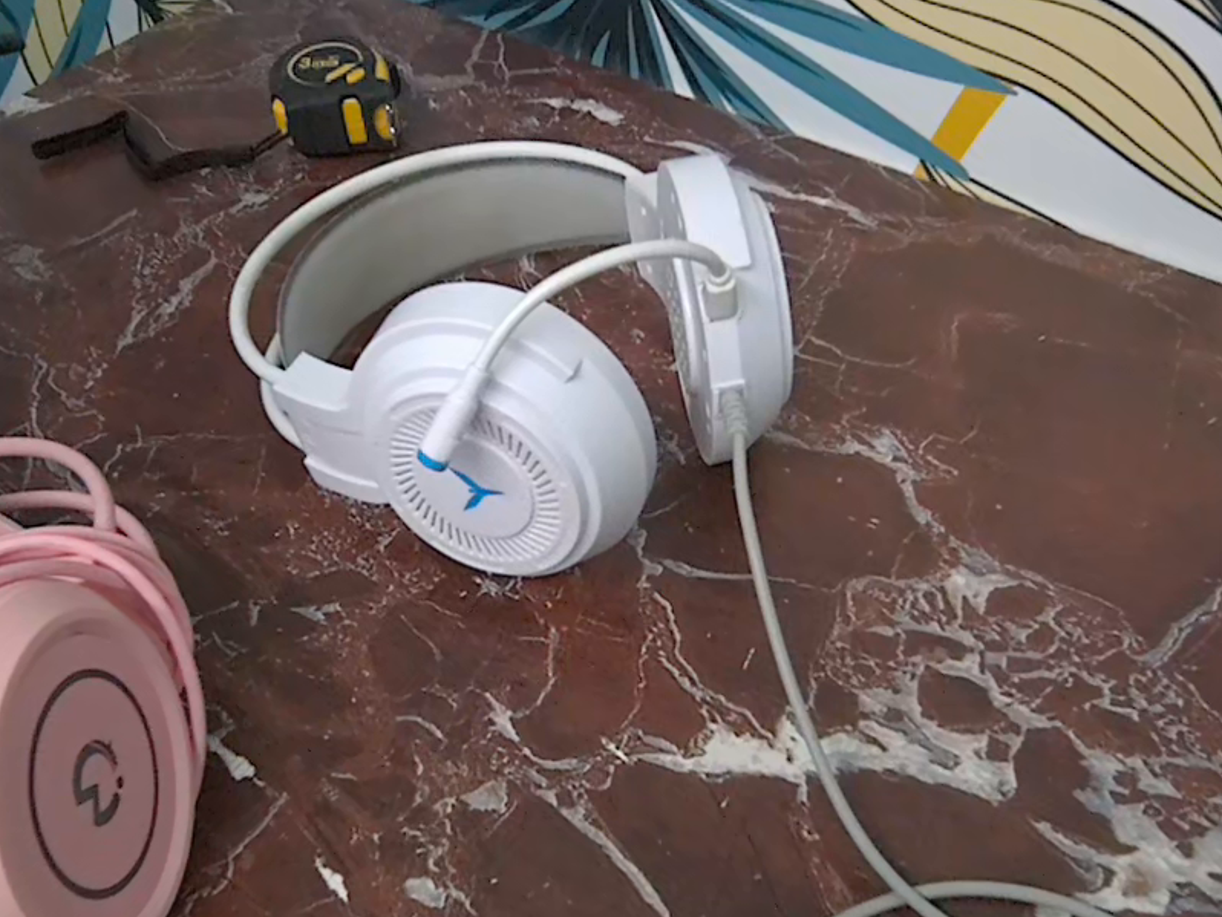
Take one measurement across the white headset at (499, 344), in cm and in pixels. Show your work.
True size ~ 17.2 cm
Edge pixels: (315, 480), (734, 171)
Size in pixels = sqrt((734 - 315)**2 + (480 - 171)**2) = 521 px
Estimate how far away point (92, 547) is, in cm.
28.1
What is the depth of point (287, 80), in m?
0.520
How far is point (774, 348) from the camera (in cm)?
33.7
